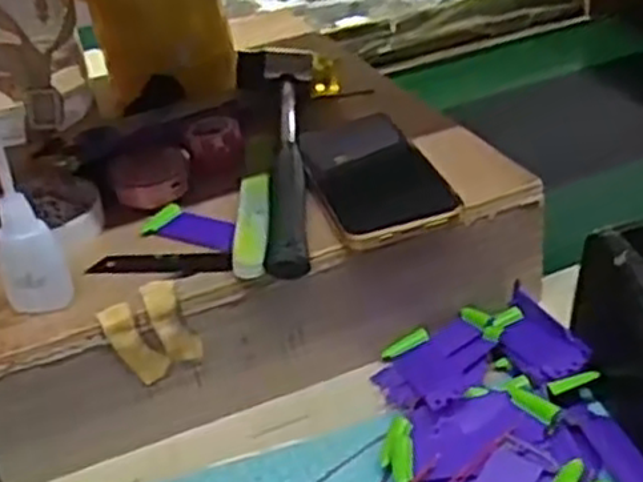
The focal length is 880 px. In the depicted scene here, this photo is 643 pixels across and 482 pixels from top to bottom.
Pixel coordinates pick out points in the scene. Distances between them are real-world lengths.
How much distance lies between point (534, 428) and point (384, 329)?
0.134 metres

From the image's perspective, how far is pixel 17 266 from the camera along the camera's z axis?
454 millimetres

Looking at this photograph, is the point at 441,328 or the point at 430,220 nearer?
the point at 430,220

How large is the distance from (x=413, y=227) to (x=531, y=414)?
120 millimetres

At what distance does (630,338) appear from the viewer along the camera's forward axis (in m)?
0.459

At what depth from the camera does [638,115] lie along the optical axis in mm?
1032

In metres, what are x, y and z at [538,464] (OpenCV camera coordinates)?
(0.107, 0.110, 0.434)

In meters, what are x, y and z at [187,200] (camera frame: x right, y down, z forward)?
(-0.084, -0.025, 0.548)

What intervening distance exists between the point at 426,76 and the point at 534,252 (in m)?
0.641

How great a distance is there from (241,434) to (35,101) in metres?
0.280

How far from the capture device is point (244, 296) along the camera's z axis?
480mm

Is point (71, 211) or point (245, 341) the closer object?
point (245, 341)

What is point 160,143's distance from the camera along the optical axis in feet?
1.912

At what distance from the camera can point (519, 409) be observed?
47.2 centimetres

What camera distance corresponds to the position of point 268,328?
0.507 metres

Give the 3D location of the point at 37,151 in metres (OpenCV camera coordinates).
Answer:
(-0.206, -0.065, 0.635)

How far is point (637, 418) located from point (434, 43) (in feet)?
1.905

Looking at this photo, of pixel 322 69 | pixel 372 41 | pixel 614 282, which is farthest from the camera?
pixel 372 41

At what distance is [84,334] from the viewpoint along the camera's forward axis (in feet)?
1.495

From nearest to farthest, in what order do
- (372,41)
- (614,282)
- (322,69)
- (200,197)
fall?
1. (614,282)
2. (200,197)
3. (322,69)
4. (372,41)

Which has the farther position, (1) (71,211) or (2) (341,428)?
(1) (71,211)

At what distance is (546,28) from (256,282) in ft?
2.311

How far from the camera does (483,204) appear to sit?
1.724 ft
